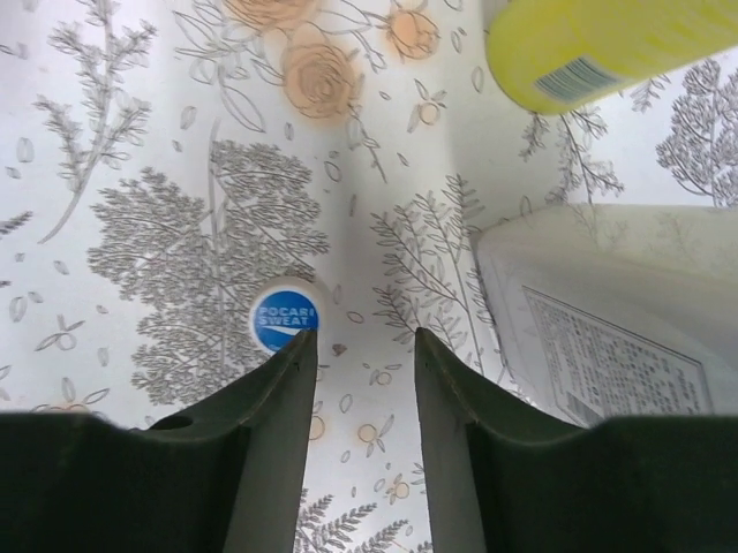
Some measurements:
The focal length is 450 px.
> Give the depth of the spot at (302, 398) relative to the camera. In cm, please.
Approximately 11.5 cm.
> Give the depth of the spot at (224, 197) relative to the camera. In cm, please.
Approximately 17.4 cm.
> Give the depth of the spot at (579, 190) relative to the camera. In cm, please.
Approximately 19.0 cm.
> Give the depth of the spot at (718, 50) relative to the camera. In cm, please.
Approximately 10.9 cm.
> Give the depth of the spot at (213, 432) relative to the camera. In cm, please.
Approximately 6.7 cm.
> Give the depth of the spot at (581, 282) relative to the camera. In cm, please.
Approximately 11.3 cm.
